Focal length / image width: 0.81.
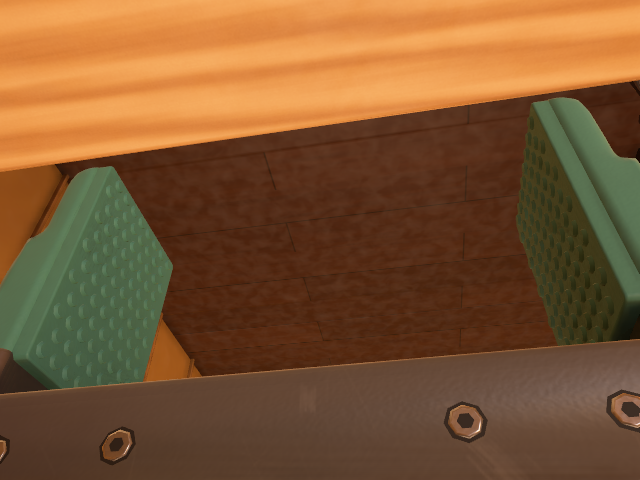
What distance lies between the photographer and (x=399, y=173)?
4.928 ft

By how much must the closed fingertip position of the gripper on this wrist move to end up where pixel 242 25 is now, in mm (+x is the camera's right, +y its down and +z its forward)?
(-65, -167, 303)

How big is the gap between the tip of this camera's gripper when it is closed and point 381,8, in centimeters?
34.4

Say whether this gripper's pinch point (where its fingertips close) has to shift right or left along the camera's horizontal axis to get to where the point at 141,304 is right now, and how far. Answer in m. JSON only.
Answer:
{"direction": "left", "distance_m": 0.045}

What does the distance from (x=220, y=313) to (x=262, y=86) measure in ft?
5.37

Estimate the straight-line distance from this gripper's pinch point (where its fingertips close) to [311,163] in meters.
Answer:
1.36

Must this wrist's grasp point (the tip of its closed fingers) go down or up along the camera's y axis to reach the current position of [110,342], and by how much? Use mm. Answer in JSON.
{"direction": "down", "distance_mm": 33}

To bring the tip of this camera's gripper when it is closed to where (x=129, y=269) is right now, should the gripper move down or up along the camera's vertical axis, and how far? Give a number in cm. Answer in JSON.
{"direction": "down", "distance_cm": 1.8}

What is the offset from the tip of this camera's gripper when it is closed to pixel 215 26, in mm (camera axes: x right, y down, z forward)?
(-88, -166, 303)

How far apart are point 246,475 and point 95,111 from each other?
1.650ft

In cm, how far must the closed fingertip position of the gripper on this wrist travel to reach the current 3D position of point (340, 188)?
142.3

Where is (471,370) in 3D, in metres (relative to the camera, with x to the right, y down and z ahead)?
(0.019, 0.016, 0.064)

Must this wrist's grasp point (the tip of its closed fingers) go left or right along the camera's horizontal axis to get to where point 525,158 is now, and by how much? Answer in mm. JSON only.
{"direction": "right", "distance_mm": 45}

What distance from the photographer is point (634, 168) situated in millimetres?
91

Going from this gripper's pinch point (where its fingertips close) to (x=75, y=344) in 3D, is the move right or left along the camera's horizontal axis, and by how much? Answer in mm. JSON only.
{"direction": "left", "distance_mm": 48}

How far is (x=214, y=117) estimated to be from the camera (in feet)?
1.64

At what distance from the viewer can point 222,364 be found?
7.562 ft

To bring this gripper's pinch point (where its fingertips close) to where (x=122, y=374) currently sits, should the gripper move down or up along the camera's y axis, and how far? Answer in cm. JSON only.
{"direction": "down", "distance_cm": 4.1}

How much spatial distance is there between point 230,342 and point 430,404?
2.18 m

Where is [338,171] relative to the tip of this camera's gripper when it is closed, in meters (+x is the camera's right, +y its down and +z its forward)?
(0.052, -0.185, 1.368)
